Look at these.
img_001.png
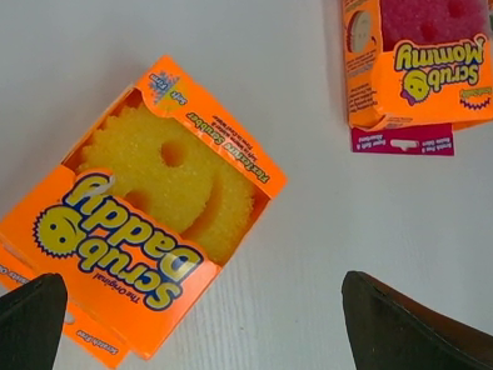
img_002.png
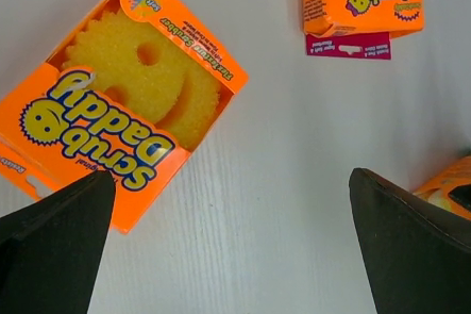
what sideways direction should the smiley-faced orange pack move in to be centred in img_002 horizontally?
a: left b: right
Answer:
b: right
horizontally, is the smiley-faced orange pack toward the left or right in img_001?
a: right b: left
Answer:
b: left
